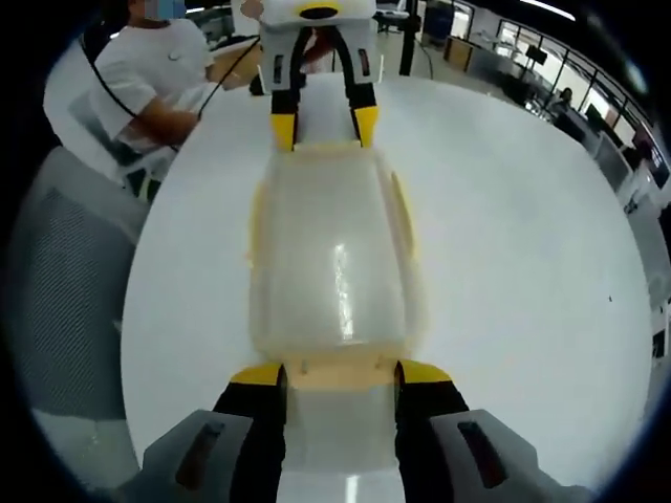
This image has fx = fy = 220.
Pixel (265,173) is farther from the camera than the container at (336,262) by 4cm.
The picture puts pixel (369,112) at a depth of 16cm.
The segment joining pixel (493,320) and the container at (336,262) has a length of 13cm.
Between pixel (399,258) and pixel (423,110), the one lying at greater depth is pixel (423,110).
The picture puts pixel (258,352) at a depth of 13cm.
